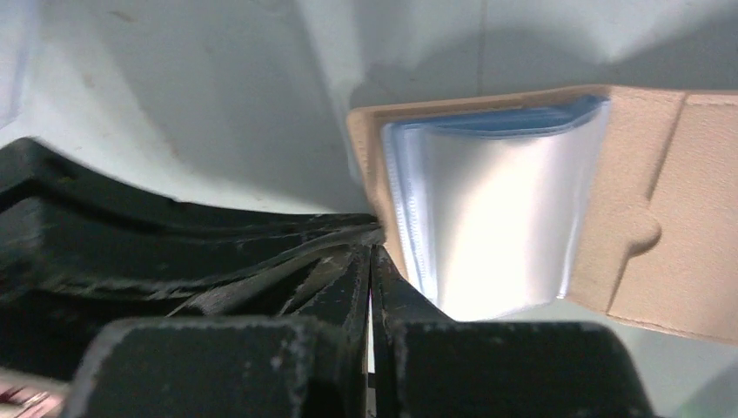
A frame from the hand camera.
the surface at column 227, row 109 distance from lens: 14.2 centimetres.
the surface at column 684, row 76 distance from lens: 10.6 centimetres.
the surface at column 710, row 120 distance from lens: 11.3 centimetres.
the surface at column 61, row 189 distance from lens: 8.5 centimetres.
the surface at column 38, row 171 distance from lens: 8.4 centimetres.
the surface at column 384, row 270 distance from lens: 11.5 centimetres.
